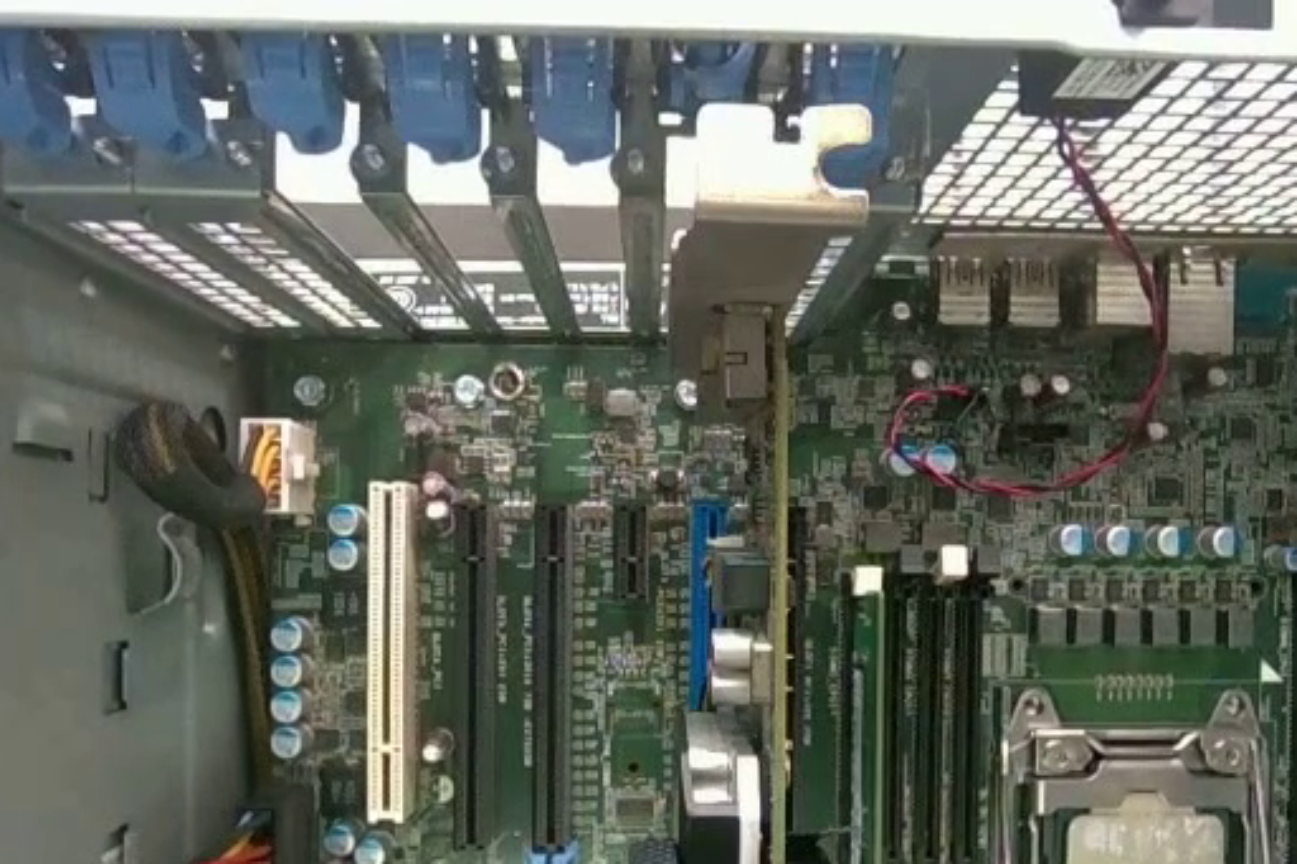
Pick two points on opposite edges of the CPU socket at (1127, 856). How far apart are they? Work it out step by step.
Physical span ≈ 7.7 cm
Endpoints: (991, 855), (1270, 859)
Span in the image = √((1270 − 991)² + (859 − 855)²) = 279 px
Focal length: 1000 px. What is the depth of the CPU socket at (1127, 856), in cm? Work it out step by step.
Distance from the camera = focal length × physical span ÷ span in the image = 1000 × 7.7 ÷ 279 = 27.6 cm
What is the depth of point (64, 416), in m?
0.182
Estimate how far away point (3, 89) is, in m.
0.139
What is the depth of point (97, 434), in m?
0.194
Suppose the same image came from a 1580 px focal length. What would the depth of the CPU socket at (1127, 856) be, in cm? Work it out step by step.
Distance from the camera = focal length × physical span ÷ span in the image = 1580 × 7.7 ÷ 279 = 43.6 cm
